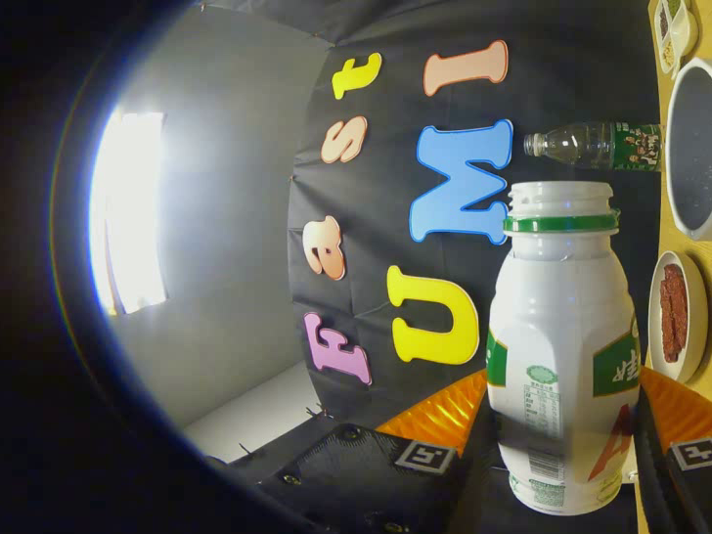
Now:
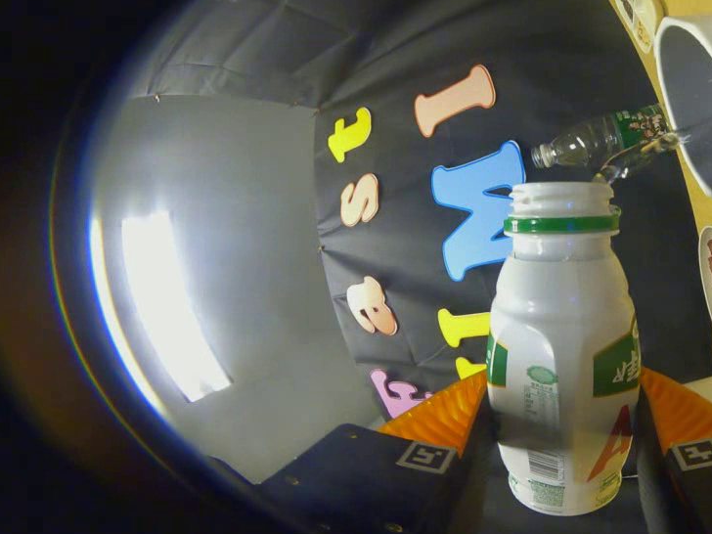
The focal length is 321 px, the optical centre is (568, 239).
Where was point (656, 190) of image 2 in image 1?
[630, 200]
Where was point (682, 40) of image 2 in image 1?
[702, 83]
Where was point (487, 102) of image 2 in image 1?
[496, 77]
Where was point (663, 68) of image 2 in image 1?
[675, 100]
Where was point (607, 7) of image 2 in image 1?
[644, 18]
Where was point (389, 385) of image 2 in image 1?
[320, 332]
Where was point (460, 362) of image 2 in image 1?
[397, 322]
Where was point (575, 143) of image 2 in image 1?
[569, 140]
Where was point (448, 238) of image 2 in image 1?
[419, 197]
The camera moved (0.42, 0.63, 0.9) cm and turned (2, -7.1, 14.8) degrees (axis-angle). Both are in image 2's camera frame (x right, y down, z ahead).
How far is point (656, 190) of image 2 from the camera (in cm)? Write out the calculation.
In image 1: (630, 200)
Lens distortion: too large to triangulate
Estimated depth ≈ 71.4 cm
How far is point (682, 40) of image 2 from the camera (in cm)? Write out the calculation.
In image 1: (702, 83)
Lens distortion: too large to triangulate
Estimated depth ≈ 7.6 cm
